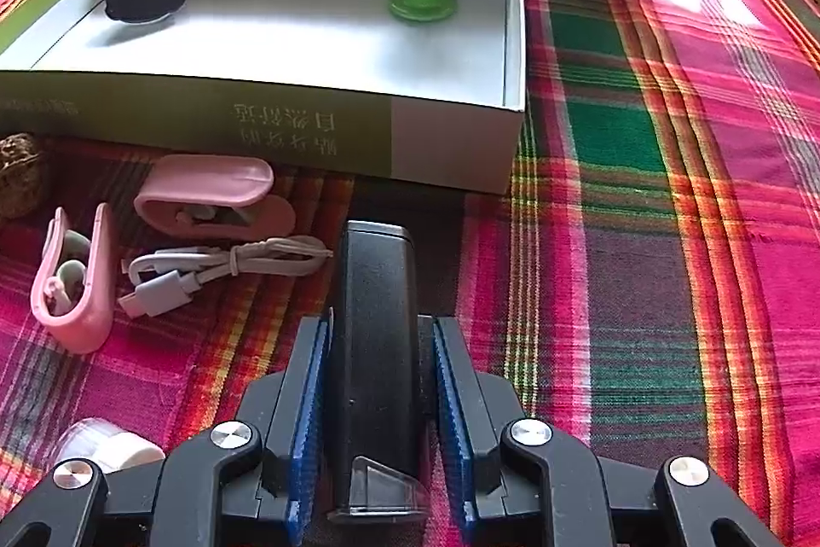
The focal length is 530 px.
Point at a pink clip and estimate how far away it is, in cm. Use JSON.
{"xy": [189, 196], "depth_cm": 14.3}
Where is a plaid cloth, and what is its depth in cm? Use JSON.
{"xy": [771, 305], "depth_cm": 13.5}
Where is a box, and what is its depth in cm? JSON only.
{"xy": [284, 58], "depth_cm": 22.0}
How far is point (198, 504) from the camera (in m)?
0.062
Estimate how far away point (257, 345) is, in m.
0.138
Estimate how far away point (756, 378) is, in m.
0.120
